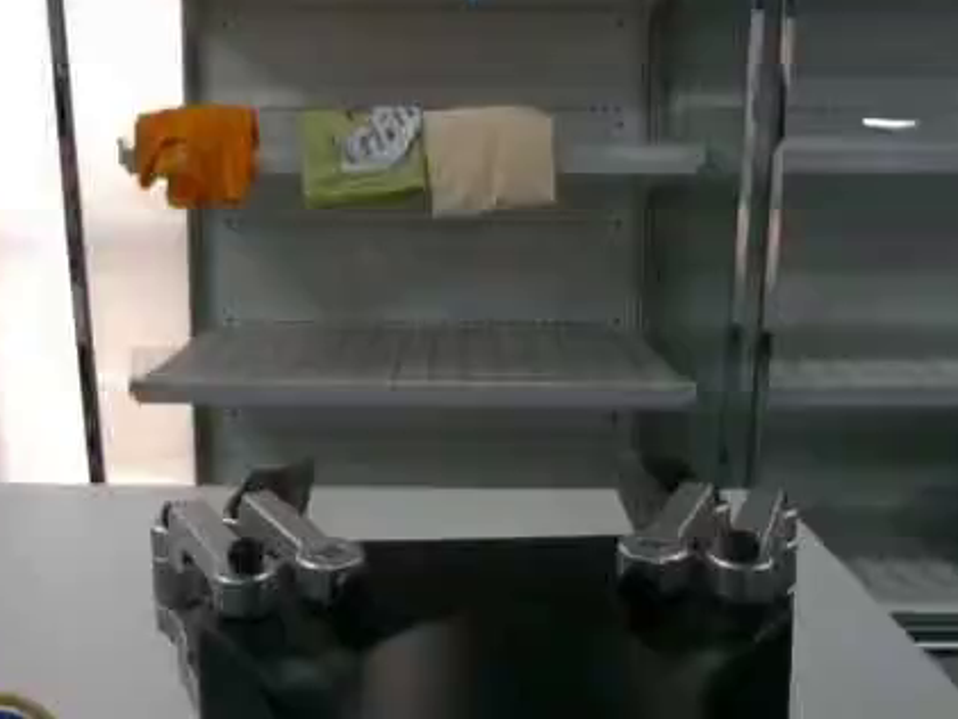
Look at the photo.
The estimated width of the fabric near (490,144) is 0.183 m.
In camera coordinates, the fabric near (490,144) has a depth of 1.127 m.
